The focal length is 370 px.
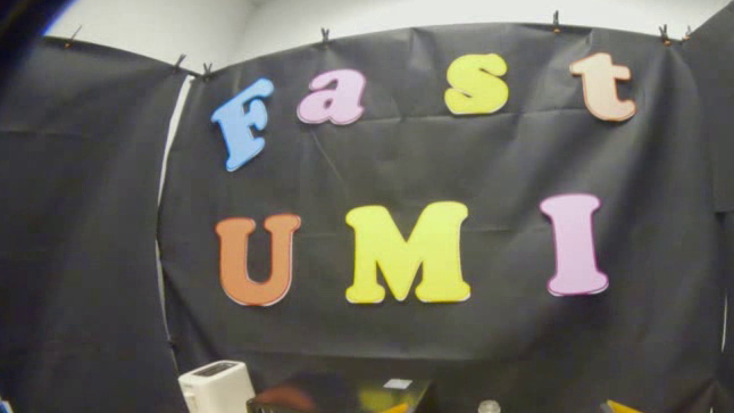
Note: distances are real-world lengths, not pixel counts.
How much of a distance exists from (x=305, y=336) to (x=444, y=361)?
0.43 m

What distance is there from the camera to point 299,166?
3.793 ft

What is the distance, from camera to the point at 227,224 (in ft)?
3.86

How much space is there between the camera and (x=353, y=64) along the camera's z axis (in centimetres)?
118.1

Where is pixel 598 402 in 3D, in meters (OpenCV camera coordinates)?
(0.610, 0.620, 0.727)

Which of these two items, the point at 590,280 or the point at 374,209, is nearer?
the point at 590,280

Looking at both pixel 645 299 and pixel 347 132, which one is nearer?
pixel 645 299

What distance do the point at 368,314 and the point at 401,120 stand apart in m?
0.65

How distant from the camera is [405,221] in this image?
1022 millimetres

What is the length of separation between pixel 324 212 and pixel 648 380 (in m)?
1.11

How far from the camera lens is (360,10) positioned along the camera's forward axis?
4.356ft

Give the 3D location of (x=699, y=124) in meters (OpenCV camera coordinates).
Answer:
(0.959, -0.356, 0.760)

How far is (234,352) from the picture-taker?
1.06 meters

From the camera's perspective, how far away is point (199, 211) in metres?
1.21

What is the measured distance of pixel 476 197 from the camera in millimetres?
971

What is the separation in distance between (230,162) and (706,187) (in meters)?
1.53

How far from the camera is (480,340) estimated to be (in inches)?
34.98

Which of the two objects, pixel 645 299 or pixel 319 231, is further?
pixel 319 231

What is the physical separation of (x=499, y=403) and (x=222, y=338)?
2.955ft

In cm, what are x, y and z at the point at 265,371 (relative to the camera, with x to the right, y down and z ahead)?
(-36.2, 54.6, 102.8)

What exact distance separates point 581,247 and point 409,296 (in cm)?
49.8
